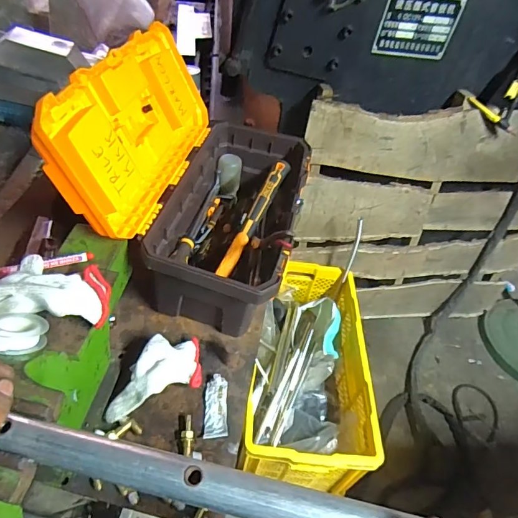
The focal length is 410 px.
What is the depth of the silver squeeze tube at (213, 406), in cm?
60.5
